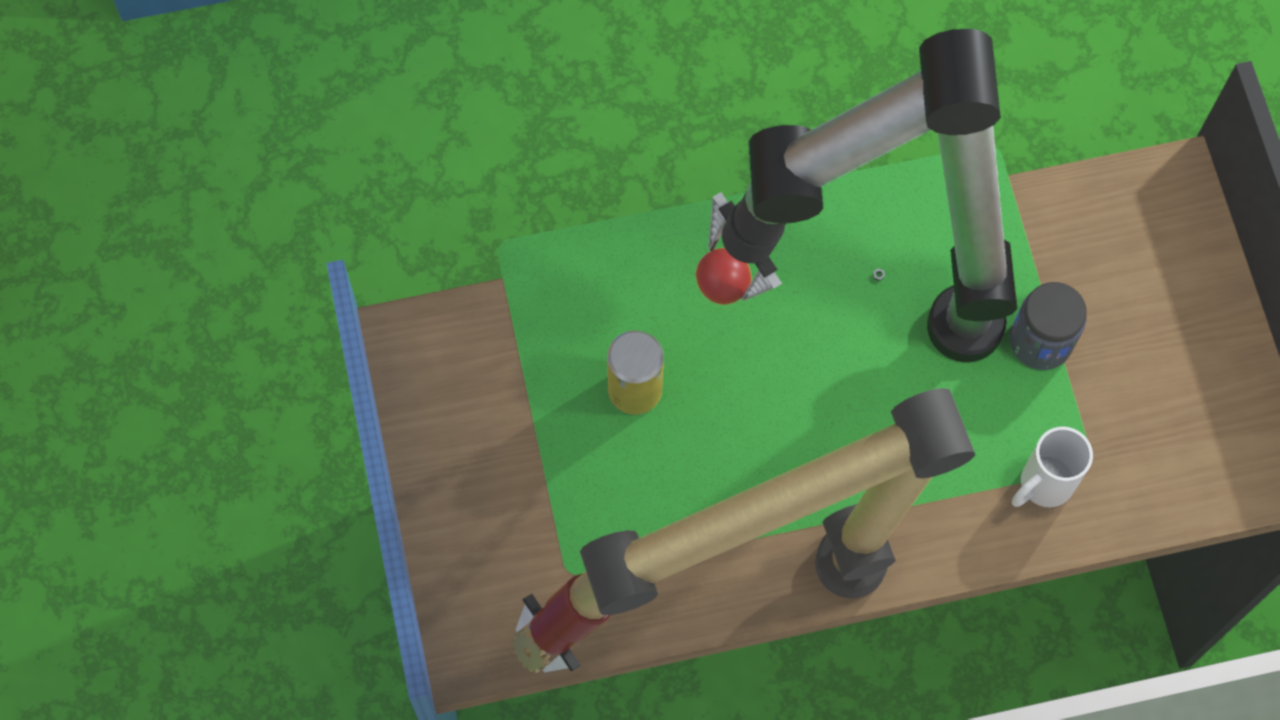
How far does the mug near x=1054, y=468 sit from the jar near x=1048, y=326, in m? ~0.18 m
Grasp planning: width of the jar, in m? ~0.08 m
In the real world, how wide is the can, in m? ~0.06 m
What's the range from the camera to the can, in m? ~2.64 m
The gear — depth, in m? ~2.57 m
